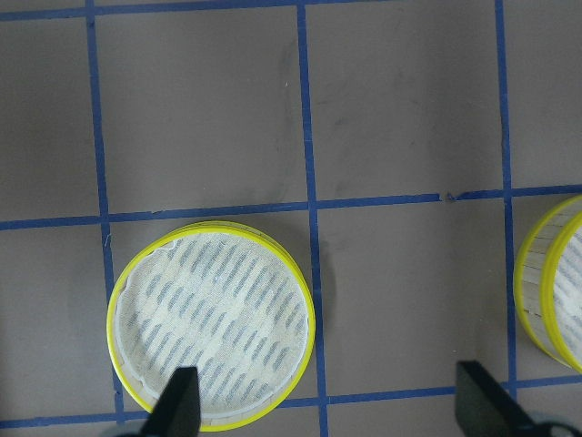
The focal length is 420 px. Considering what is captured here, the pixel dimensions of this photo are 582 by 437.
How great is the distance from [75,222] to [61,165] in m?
0.069

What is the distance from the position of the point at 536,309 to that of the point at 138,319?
0.451 meters

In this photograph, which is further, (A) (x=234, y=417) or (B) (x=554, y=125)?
(B) (x=554, y=125)

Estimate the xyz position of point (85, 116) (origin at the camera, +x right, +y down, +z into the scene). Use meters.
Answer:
(-0.246, -0.115, 0.489)

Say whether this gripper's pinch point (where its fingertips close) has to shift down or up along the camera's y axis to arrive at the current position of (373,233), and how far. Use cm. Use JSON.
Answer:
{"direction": "up", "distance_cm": 3.8}

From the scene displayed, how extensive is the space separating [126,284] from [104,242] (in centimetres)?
8.0

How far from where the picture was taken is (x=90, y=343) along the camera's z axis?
500mm

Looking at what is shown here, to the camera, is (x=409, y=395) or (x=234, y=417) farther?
(x=409, y=395)

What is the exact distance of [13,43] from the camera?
0.481 metres

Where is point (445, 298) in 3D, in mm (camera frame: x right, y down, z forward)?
(183, 102, 518)

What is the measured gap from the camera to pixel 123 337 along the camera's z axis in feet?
1.487

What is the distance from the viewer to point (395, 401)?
20.48 inches

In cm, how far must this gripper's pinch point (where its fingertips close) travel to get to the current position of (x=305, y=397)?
38.9

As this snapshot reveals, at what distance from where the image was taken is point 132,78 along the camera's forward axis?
489 mm

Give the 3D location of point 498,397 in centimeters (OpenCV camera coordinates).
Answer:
(5.7, 5.2, 11.9)

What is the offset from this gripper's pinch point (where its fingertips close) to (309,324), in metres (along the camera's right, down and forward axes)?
(0.003, 0.057, 0.291)

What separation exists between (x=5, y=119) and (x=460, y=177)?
0.542m

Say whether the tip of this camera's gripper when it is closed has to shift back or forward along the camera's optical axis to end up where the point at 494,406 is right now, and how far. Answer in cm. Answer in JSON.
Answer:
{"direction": "back", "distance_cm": 4.3}

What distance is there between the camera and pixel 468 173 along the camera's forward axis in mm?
511

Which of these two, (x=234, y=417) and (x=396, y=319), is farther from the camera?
(x=396, y=319)

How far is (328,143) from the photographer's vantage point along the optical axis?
502mm

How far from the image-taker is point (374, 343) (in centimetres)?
51.5

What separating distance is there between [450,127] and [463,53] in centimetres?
9.0

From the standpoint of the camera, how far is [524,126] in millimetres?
510

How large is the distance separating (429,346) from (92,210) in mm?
439
